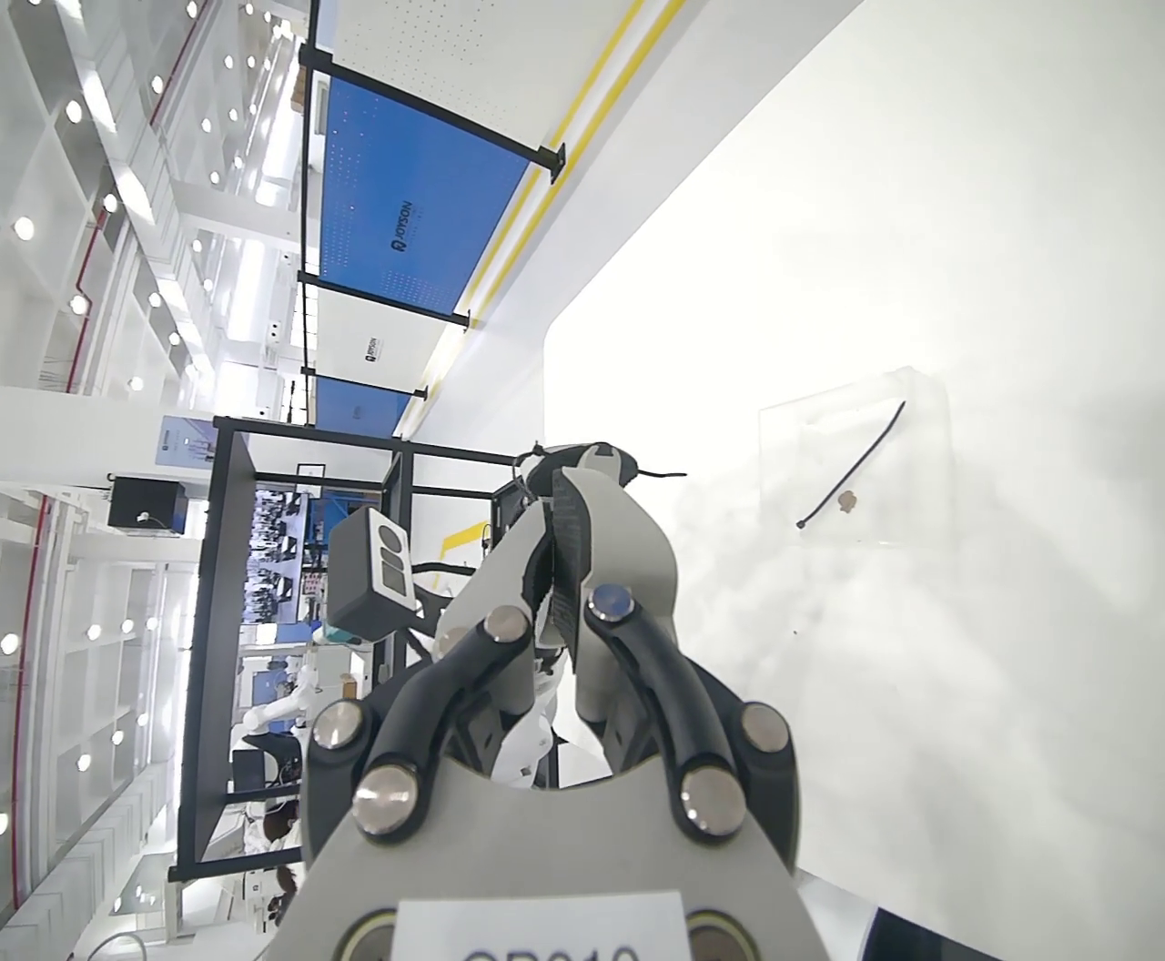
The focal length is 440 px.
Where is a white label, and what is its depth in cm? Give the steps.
Location: (612, 925)
Opposite edges: (396, 926), (685, 926)
Span in pixels = 685 - 396 = 289 px
Physical span: about 3.3 cm
Distance from the camera = focal length * physical span / span in pixels = 440 * 3.3 / 289 = 5.0 cm
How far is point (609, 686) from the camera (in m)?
0.09
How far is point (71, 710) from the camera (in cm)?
342.8
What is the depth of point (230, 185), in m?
3.68
